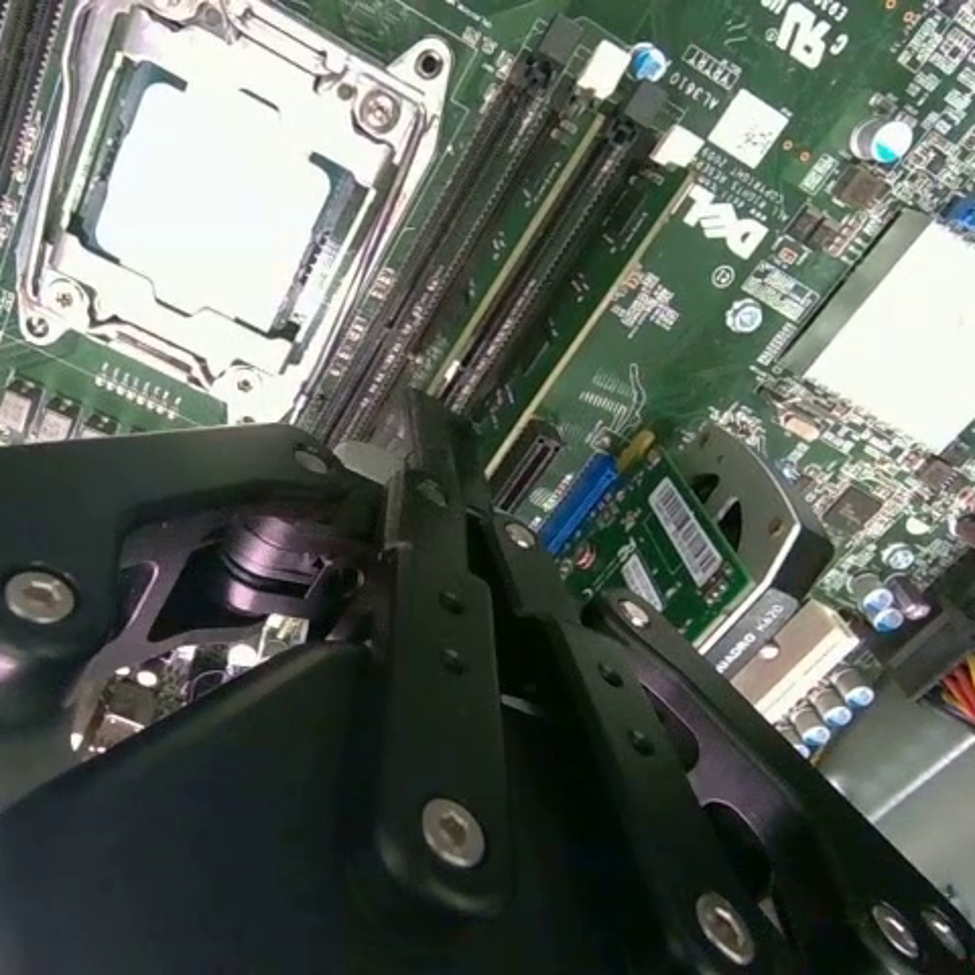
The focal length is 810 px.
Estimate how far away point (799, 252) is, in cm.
18.3
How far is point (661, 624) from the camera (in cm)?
12.6
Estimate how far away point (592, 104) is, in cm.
16.0
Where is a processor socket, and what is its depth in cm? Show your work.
Location: (244, 171)
Endpoints: (61, 153), (385, 244)
Apparent span = √((385 - 61)² + (244 - 153)²) = 337 px
Real span ≈ 7.3 cm
Distance from the camera = focal length × real span / apparent span = 810 × 7.3 / 337 = 17.5 cm
